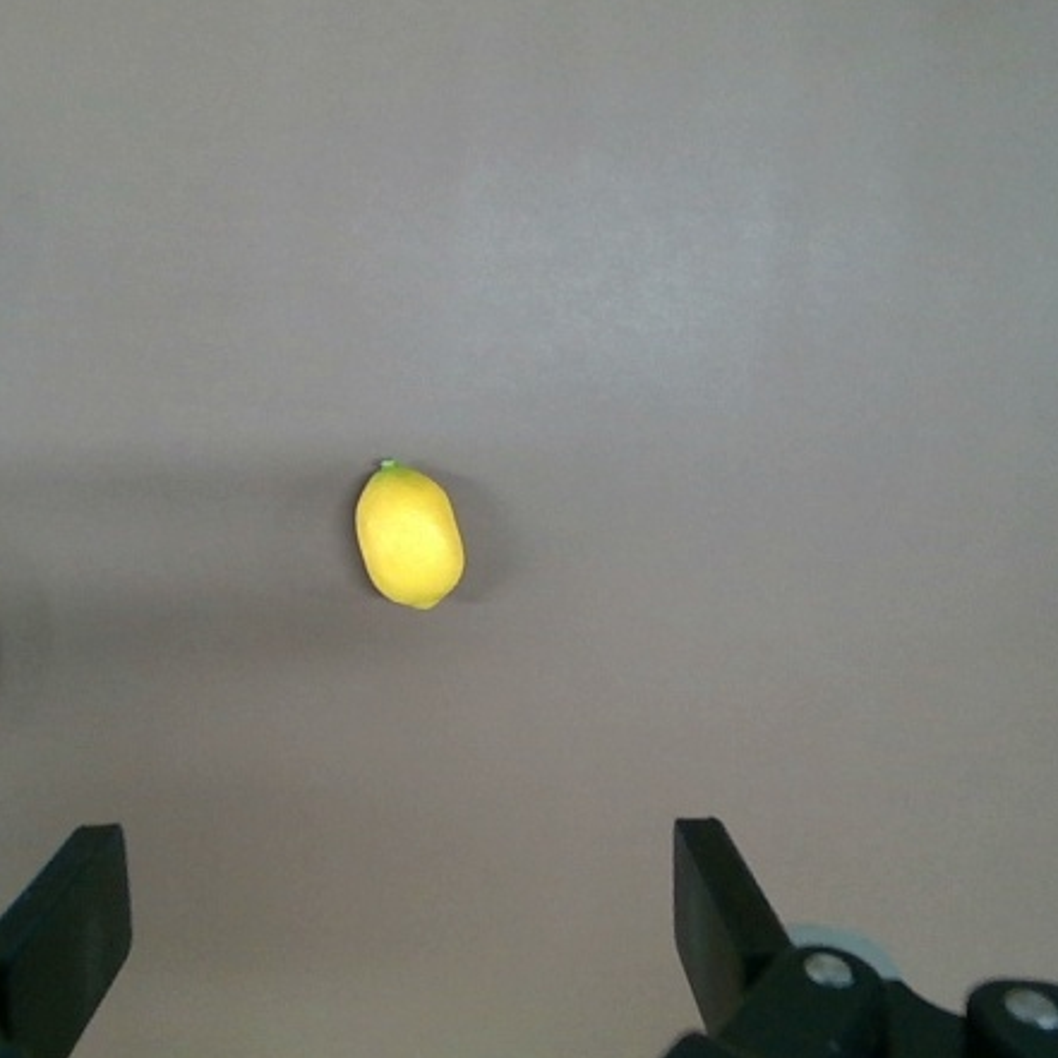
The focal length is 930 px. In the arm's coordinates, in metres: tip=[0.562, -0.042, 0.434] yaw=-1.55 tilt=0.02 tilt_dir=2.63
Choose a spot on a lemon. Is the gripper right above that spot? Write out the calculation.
Lemon: pixel (406, 526)
Going straight down, the gripper lands at: (445, 509)
Gap right in the image ≈ -0.023 m
Gap up in the image ≈ -0.008 m
Image right, in the arm's axes = (cos(yaw), sin(yaw)) = (cos(-1.55), sin(-1.55)) = (0.021, -1.000)
Image up, in the arm's axes = (-sin(yaw), cos(yaw)) = (1.000, 0.021)
Move = gap right × image right + gap up × image up = -0.023 × (0.021, -1.000) + (-0.008) × (1.000, 0.021) = (-0.008, 0.023) m
Goal = tip + move = (0.562, -0.042) + (-0.008, 0.023) = (0.554, -0.019) m
Distance to move = √((-0.008)² + 0.023²) = 0.024 m
Lined up (within 0.02 m)? 0.024 ≥ 0.02, so no
